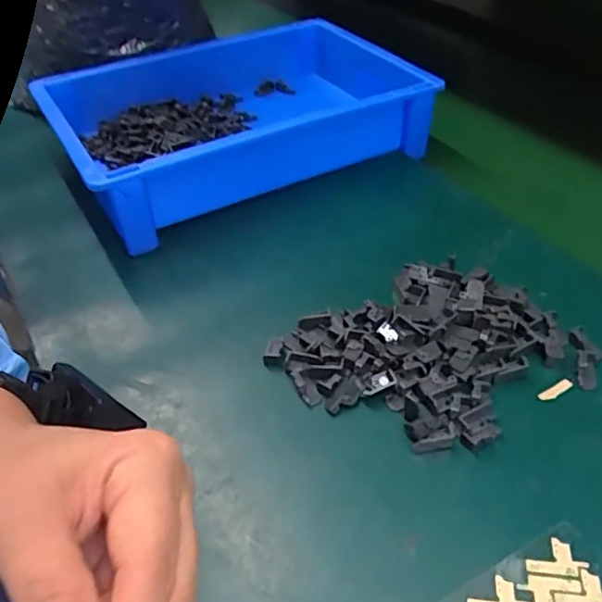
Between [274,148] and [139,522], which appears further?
[274,148]

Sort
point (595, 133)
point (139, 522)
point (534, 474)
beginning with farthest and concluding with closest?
point (595, 133) → point (534, 474) → point (139, 522)

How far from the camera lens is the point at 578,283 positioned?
1.309ft

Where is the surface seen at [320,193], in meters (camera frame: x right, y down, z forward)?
(0.016, -0.089, 0.492)

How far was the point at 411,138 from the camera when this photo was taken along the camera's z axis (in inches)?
20.92

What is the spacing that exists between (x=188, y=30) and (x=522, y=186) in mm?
362

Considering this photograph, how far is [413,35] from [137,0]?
469 millimetres

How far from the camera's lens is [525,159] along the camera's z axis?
54.7 cm

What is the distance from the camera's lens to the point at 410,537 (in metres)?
0.28

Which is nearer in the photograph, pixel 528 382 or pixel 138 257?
pixel 528 382

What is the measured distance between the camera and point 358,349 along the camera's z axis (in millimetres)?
358

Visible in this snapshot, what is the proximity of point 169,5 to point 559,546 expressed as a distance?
54.7cm

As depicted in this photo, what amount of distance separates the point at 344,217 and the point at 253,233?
0.07m

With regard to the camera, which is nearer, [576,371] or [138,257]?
[576,371]

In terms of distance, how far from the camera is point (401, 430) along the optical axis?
32.7 cm

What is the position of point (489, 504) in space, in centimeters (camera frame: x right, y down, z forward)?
(9.3, 10.0, 29.3)

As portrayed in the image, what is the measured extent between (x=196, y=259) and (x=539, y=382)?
0.25 meters

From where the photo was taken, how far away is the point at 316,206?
0.48 meters

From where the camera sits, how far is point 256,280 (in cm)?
43.9

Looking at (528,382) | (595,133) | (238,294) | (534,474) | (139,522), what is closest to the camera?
(139,522)

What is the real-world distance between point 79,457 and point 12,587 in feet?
0.14

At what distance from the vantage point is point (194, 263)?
44.7 cm

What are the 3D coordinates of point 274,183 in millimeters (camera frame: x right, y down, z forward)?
(-21, -95, 480)
